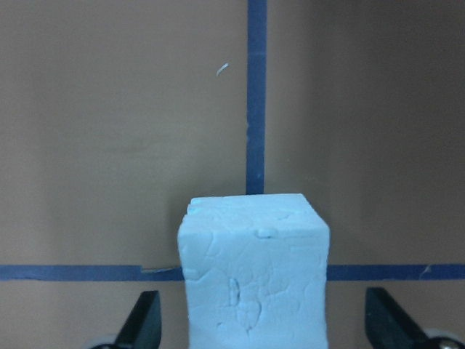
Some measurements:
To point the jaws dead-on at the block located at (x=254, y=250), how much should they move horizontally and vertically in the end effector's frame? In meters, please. Left: 0.004 m and up: 0.032 m
